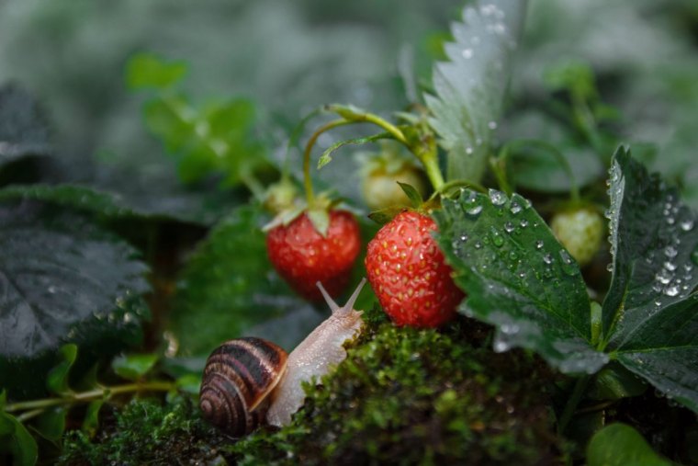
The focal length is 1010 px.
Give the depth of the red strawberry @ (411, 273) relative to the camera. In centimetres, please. 28.7
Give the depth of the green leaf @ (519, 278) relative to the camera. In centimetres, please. 28.1
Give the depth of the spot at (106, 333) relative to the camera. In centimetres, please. 34.3
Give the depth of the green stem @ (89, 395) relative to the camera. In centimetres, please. 33.5
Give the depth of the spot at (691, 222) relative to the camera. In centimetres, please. 30.6
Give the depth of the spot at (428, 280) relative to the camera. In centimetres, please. 28.6
